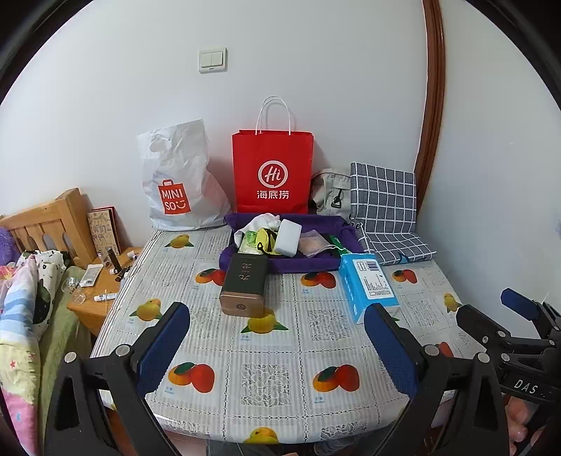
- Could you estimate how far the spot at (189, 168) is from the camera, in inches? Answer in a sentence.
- The camera is separated from the spot at (189, 168) by 19.4 inches.
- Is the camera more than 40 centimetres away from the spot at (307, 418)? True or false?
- False
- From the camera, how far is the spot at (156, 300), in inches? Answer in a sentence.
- The spot at (156, 300) is at a depth of 16.3 inches.
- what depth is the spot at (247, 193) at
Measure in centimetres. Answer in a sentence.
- The z-distance from the camera to the spot at (247, 193) is 63.9 centimetres.
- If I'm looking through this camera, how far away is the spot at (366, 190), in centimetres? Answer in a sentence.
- The distance from the camera to the spot at (366, 190) is 58.9 centimetres.
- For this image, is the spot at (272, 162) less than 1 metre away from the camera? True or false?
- True
